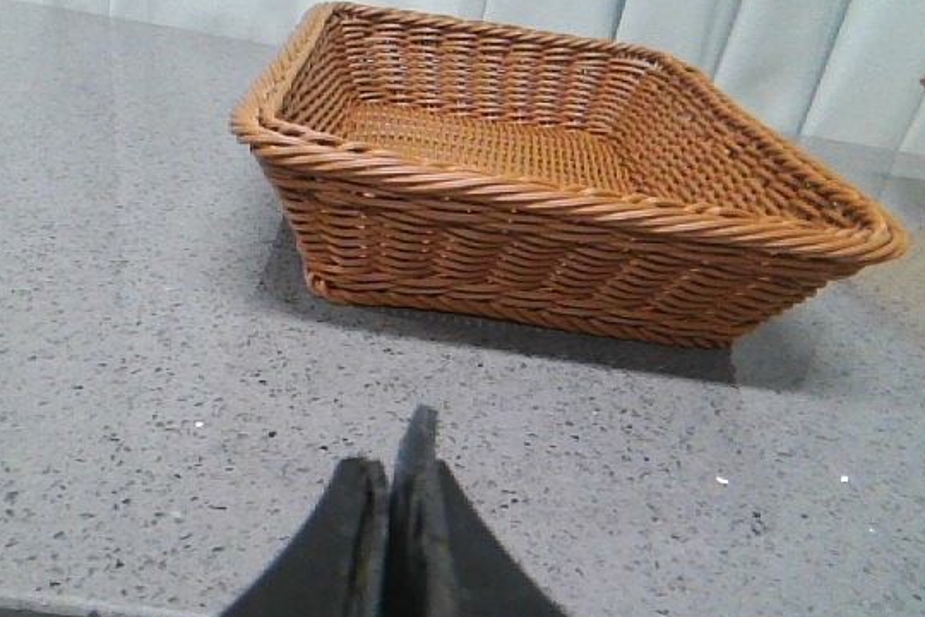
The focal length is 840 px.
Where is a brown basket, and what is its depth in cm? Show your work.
Position in the image: (537, 245)
Edge pixels: (238, 139), (898, 222)
Span in the image = sqrt((898 - 238)^2 + (222 - 139)^2) = 665 px
Physical span ≈ 23.3 cm
Distance = focal length * physical span / span in the image = 840 * 23.3 / 665 = 29.4 cm
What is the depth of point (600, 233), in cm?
28.0
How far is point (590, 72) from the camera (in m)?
0.57
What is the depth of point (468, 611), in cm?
7.5
